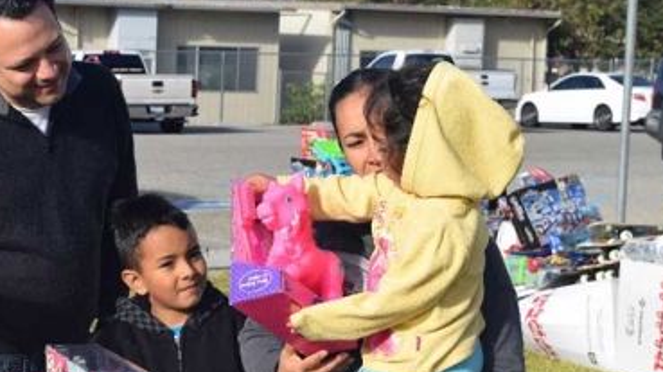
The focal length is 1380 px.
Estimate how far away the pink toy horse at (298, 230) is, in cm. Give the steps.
Endpoints: (271, 182), (324, 301)
Real size ≈ 24.6 cm
Size in pixels = sqrt((324 - 271)^2 + (301 - 182)^2) = 130 px
Distance = focal length * real size / size in pixels = 1380 * 24.6 / 130 = 261.1 cm
